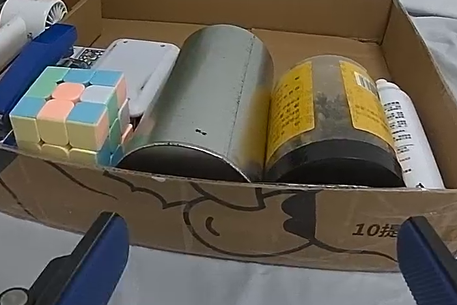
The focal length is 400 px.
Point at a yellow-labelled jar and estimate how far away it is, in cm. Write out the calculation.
Pixel: (324, 112)
Opposite edges: (269, 117), (387, 122)
Size in pixels = √((387 - 269)² + (122 - 117)²) = 118 px
Real size ≈ 7.3 cm
Distance = focal length × real size / size in pixels = 400 × 7.3 / 118 = 24.7 cm
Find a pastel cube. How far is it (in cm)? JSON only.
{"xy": [62, 109], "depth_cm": 19.9}
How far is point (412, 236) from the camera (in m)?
0.102
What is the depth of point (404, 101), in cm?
30.3
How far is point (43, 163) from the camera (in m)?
0.197
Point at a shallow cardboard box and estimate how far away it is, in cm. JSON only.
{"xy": [324, 230], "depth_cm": 20.9}
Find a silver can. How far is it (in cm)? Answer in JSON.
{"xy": [206, 98], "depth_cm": 22.9}
